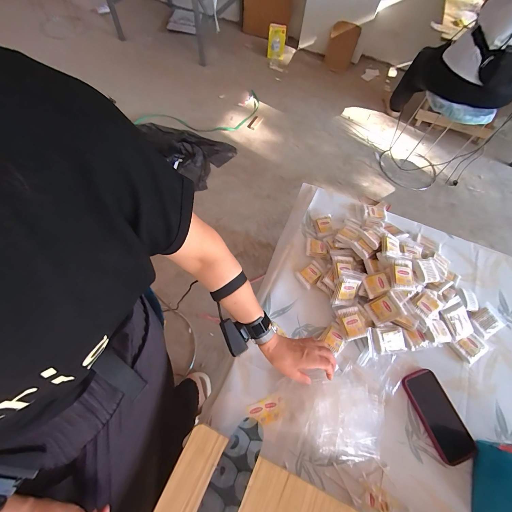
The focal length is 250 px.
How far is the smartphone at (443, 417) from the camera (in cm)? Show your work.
Edge pixels: (412, 372), (465, 461)
True size across the line of sight ≈ 23.0 cm
Size in pixels = √((465 − 412)² + (461 − 372)²) = 104 px
Depth = focal length × true size ÷ size in pixels = 250 × 23.0 ÷ 104 = 55.3 cm
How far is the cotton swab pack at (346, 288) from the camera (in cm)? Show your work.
Edge pixels: (354, 271), (338, 306)
True size across the line of sight ≈ 9.4 cm
Size in pixels = √((354 − 338)² + (306 − 271)²) = 38 px
Depth = focal length × true size ÷ size in pixels = 250 × 9.4 ÷ 38 = 61.8 cm
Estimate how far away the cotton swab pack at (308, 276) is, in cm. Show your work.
Edge pixels: (300, 282), (320, 266)
True size across the line of sight ≈ 7.1 cm
Size in pixels = √((320 − 300)² + (282 − 266)²) = 26 px
Depth = focal length × true size ÷ size in pixels = 250 × 7.1 ÷ 26 = 68.3 cm
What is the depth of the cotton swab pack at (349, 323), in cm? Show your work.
Edge pixels: (348, 307), (356, 339)
True size across the line of sight ≈ 8.0 cm
Size in pixels = √((356 − 348)² + (339 − 307)²) = 33 px
Depth = focal length × true size ÷ size in pixels = 250 × 8.0 ÷ 33 = 60.6 cm
